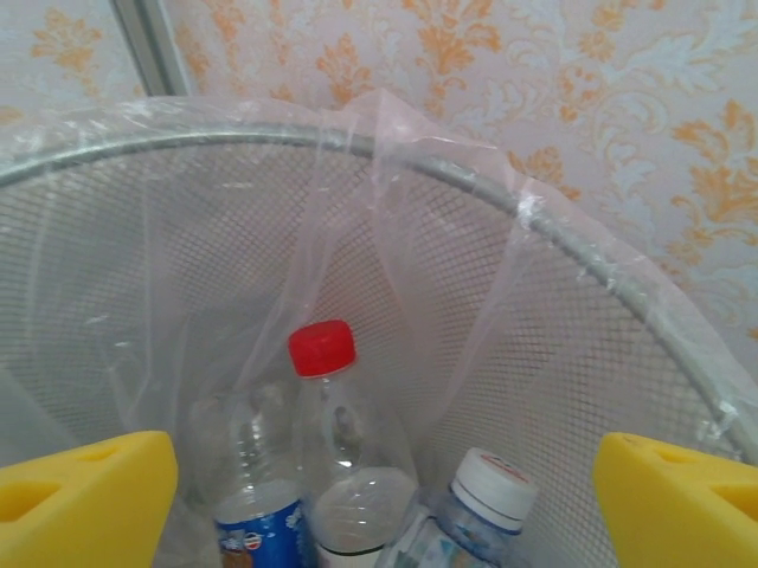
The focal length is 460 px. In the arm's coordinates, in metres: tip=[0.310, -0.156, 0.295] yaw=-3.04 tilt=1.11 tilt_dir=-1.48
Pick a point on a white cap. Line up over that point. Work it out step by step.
White cap: at (488, 484)
Going straight down, the gripper lands at: (378, 555)
Offset right in the image ≈ 0.044 m
Offset up in the image ≈ 0.020 m
Image right, in the arm's axes = (cos(yaw), sin(yaw)) = (cos(-3.04), sin(-3.04)) = (-0.995, -0.101)
Image up, in the arm's axes = (-sin(yaw), cos(yaw)) = (0.101, -0.995)
Move = offset right × image right + offset up × image up = 0.044 × (-0.995, -0.101) + 0.020 × (0.101, -0.995) = (-0.042, -0.024) m
New position = tip + move = (0.310, -0.156) + (-0.042, -0.024) = (0.268, -0.180) m
Distance to move = √((-0.042)² + (-0.024)²) = 0.048 m
Lined up before the move (within 0.02 m)? 0.048 ≥ 0.02, so no
